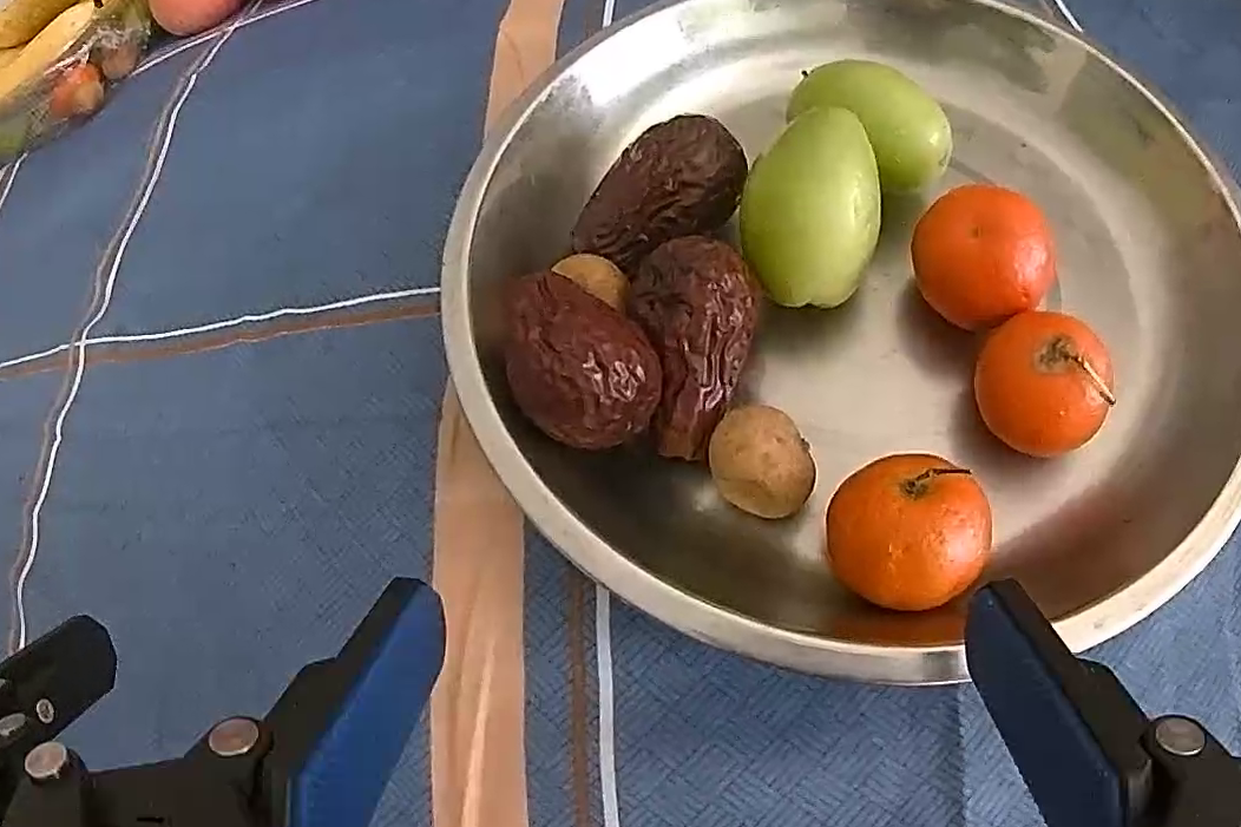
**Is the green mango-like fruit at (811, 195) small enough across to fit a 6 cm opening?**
Yes.

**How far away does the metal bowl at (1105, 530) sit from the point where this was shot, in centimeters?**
15.3 cm.

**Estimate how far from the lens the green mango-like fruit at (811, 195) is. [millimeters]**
171 mm.

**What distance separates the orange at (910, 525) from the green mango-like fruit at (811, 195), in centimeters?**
8.3 cm.

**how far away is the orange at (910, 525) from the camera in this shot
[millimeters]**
140 mm.

